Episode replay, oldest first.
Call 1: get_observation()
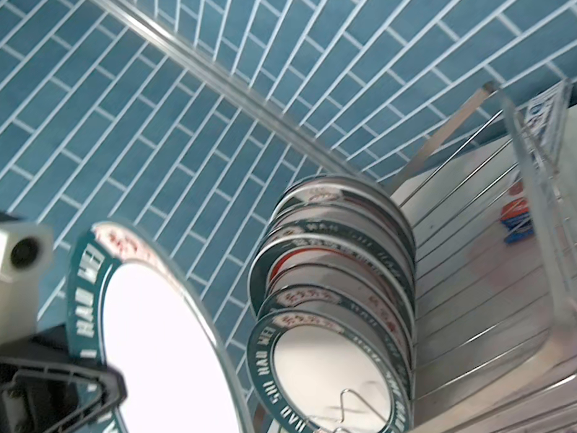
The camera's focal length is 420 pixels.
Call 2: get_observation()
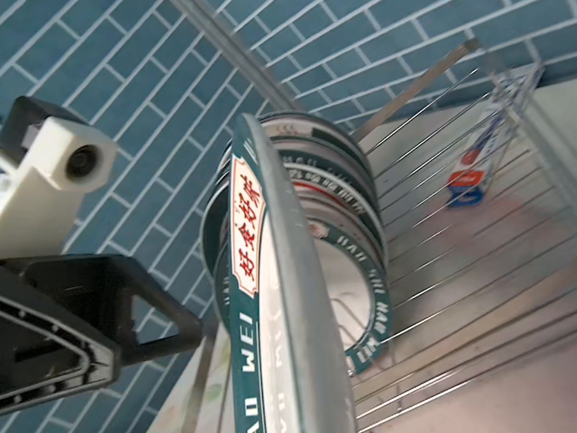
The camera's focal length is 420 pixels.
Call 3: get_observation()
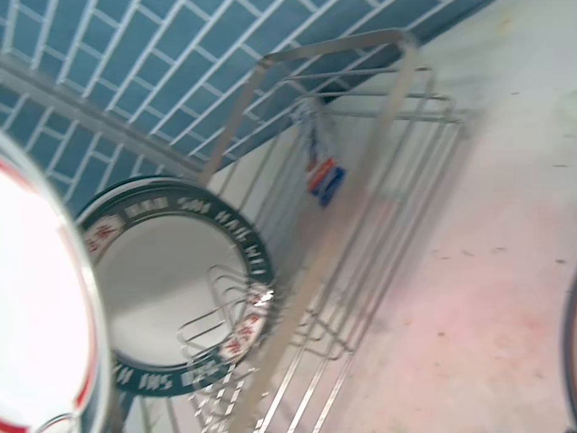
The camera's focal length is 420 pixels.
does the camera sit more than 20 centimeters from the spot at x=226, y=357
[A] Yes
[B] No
[A] Yes
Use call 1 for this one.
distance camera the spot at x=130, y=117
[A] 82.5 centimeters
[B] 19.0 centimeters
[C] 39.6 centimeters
[A] 82.5 centimeters
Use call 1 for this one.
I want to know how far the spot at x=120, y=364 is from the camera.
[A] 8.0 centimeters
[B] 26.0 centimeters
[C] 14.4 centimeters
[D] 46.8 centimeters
[B] 26.0 centimeters
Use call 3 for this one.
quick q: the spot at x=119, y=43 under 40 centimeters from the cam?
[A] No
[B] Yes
[A] No
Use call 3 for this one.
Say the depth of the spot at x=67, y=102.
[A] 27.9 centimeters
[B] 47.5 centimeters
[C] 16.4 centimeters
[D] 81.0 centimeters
[D] 81.0 centimeters
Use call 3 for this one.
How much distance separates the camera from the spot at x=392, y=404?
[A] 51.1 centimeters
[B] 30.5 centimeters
[B] 30.5 centimeters
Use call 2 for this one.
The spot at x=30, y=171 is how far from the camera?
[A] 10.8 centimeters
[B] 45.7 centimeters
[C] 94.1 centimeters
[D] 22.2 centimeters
[D] 22.2 centimeters
